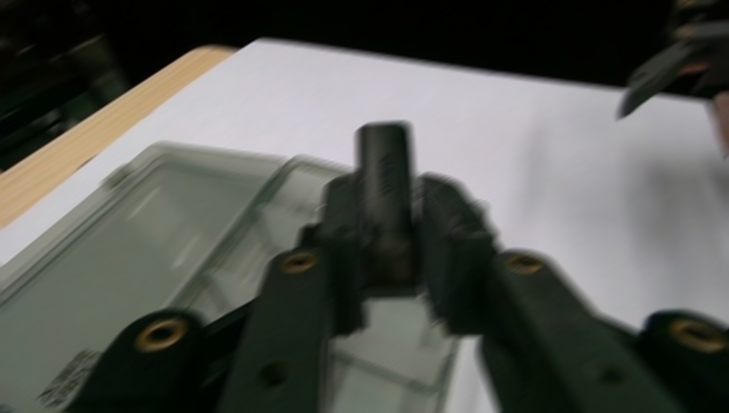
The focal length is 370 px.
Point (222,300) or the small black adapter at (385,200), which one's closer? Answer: the small black adapter at (385,200)
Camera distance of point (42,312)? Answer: 21.8 cm
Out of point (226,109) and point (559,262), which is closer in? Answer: point (559,262)
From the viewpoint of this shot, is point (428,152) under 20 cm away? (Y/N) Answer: N
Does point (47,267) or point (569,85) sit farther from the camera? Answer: point (569,85)
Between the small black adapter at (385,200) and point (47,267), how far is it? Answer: 25.2 cm
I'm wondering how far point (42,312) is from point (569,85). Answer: 48.5 cm
